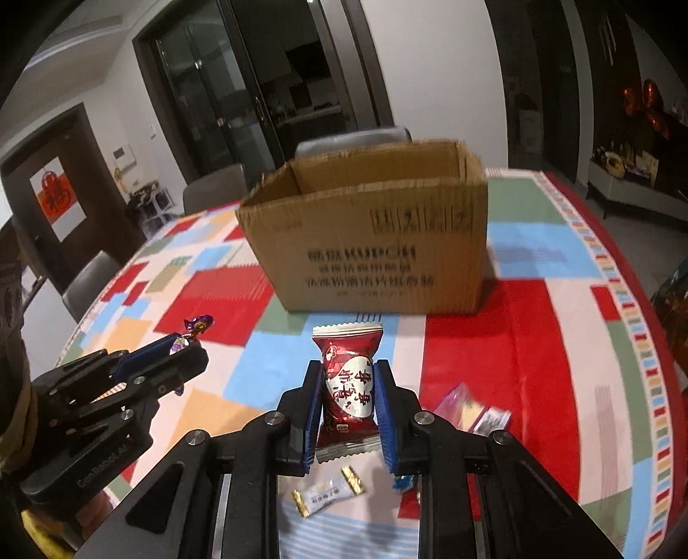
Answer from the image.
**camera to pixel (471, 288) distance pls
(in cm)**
23.5

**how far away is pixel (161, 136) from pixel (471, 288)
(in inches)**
88.3

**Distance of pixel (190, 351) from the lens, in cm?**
13.3

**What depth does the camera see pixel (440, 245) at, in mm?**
210

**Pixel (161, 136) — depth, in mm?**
1358

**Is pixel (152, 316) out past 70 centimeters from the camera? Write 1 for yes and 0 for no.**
0

